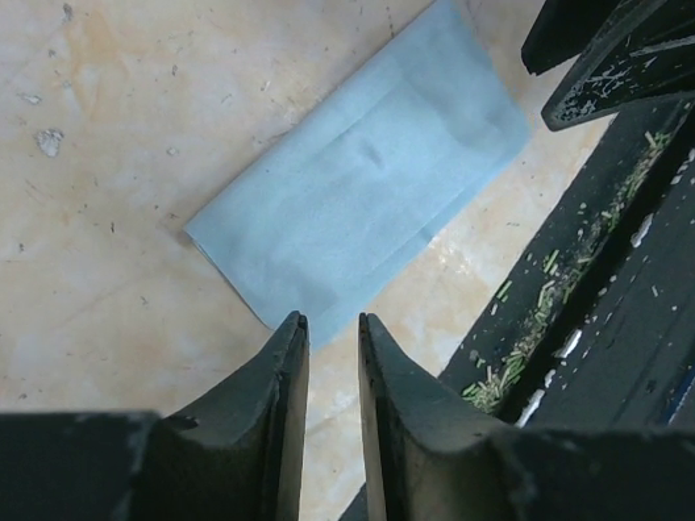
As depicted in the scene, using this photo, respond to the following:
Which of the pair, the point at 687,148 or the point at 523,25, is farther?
the point at 687,148

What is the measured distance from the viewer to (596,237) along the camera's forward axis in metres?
0.253

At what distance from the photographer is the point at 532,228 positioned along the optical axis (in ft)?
0.727

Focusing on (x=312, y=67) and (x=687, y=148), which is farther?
(x=687, y=148)

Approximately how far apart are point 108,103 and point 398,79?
0.348ft

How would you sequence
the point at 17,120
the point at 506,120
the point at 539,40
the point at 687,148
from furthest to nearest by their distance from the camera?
the point at 687,148, the point at 506,120, the point at 539,40, the point at 17,120

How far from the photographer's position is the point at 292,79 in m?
0.190

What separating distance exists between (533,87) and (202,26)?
0.453ft

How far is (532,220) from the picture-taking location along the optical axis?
0.727 feet

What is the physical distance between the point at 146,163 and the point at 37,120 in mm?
36

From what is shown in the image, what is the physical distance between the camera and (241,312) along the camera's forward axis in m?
0.184

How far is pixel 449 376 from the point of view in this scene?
0.229 meters

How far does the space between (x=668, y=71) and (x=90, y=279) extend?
197mm

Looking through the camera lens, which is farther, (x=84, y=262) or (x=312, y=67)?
(x=312, y=67)

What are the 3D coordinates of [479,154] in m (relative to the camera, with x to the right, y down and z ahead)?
(0.054, -0.043, 0.212)

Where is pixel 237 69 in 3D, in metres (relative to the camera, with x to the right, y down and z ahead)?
(-0.040, -0.069, 0.184)

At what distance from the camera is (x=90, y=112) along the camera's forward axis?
0.553 feet

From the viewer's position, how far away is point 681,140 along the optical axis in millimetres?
258

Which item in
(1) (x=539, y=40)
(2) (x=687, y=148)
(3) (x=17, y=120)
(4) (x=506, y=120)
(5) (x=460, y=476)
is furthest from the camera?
(2) (x=687, y=148)

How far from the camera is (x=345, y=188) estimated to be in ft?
0.637

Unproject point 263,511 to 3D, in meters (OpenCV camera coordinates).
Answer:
(-0.010, 0.030, 0.061)

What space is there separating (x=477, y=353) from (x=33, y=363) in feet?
0.576

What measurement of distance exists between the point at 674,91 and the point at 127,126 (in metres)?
0.180
